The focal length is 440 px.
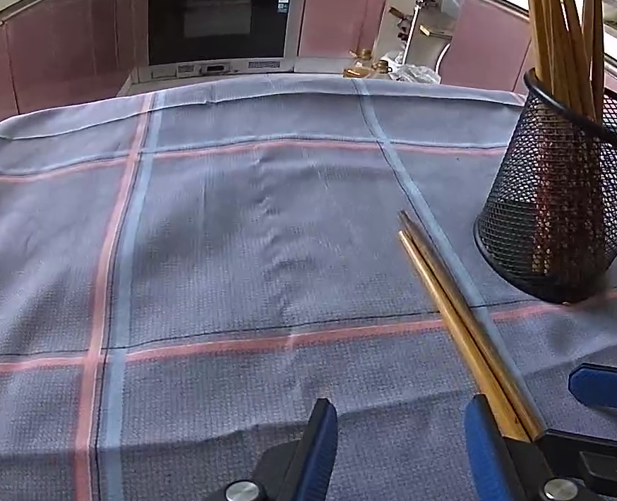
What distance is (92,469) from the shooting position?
0.404 feet

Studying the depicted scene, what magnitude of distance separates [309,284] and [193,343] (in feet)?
0.192

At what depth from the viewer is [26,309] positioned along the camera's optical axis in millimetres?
172

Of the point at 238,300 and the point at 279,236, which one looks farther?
the point at 279,236

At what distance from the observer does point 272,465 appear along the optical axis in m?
0.089

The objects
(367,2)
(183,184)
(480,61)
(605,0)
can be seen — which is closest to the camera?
(183,184)

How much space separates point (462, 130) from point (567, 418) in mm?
244

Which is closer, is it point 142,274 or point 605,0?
point 142,274

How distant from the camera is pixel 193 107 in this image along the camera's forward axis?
12.24 inches

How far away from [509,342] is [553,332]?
1.06 inches

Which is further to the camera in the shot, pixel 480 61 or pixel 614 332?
pixel 480 61

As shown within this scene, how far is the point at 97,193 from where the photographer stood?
0.775ft

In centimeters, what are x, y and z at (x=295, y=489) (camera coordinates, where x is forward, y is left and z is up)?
(7.8, 0.4, -4.7)

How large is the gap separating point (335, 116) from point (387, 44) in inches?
73.88

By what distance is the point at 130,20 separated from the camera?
189.7 centimetres

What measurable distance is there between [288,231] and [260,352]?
7.3cm

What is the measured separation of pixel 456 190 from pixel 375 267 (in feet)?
0.312

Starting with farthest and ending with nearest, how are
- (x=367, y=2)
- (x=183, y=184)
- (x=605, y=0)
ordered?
(x=367, y=2)
(x=605, y=0)
(x=183, y=184)

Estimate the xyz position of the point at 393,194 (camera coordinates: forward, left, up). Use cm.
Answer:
(25.3, -5.0, 3.4)

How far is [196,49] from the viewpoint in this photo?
2.167 meters

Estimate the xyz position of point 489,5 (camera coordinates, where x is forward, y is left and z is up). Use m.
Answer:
(1.032, -0.473, 0.727)

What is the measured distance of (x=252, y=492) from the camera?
0.077 m

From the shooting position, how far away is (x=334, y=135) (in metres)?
0.296
